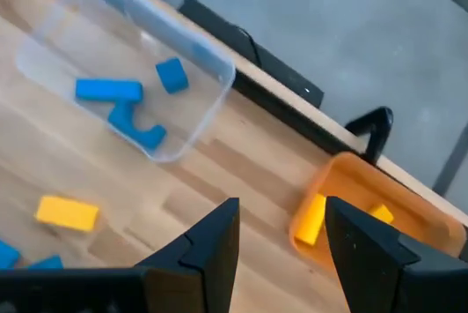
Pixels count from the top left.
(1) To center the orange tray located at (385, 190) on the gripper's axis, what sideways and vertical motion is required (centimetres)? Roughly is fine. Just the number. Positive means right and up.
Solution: (16, -12)
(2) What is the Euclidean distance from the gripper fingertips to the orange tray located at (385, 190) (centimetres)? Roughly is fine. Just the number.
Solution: 31
